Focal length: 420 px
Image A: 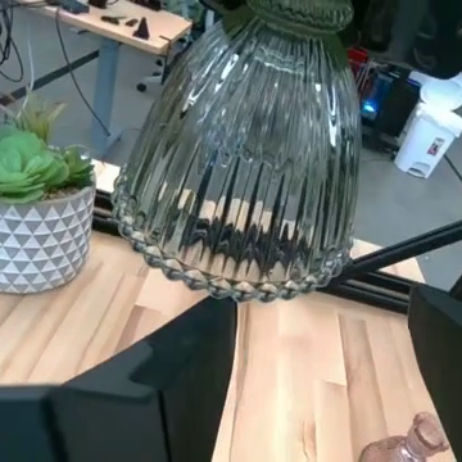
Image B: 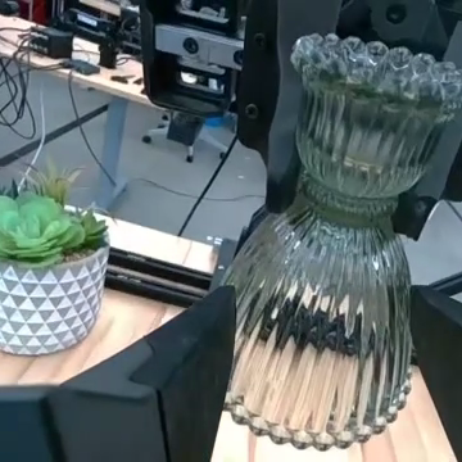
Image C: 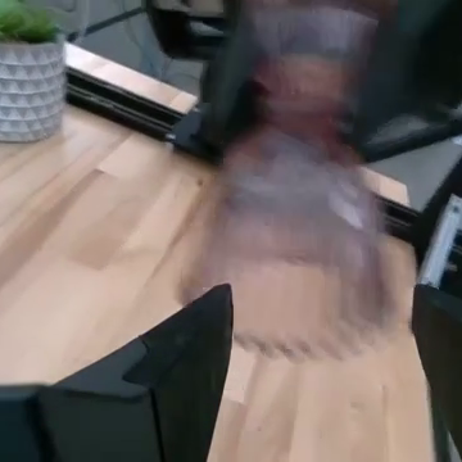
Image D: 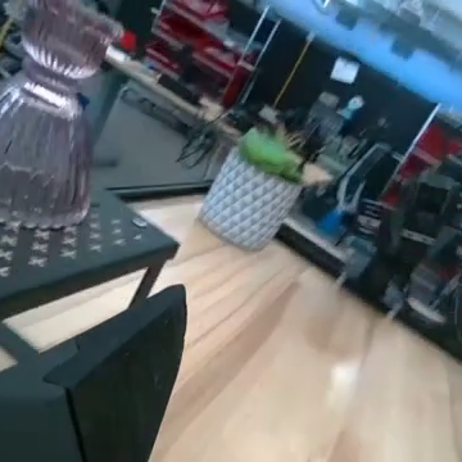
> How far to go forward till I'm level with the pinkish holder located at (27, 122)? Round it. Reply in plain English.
Estimated 8cm.
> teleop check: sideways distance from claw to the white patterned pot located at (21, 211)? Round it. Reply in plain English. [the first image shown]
For the white patterned pot located at (21, 211): 27cm left.
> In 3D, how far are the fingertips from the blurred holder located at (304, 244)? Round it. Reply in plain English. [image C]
I estimate 2cm.
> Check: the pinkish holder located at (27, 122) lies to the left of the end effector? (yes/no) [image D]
yes
